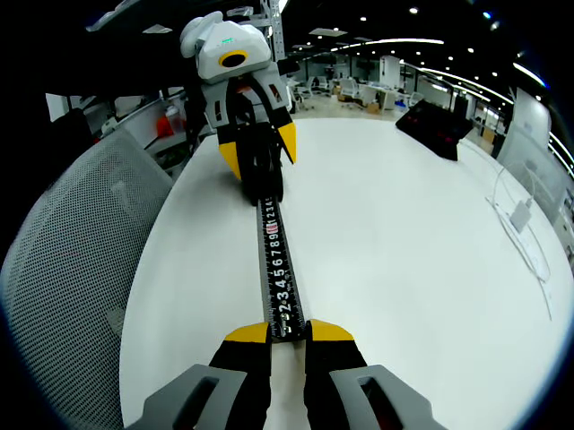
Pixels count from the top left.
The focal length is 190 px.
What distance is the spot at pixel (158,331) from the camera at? roughly 11.8 cm
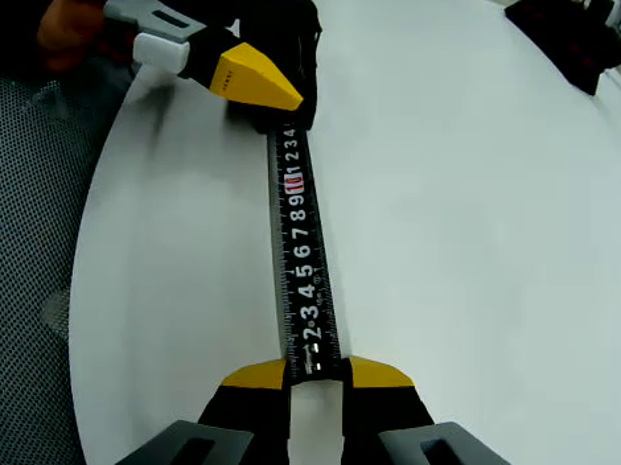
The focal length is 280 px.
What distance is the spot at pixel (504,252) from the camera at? roughly 14.5 cm
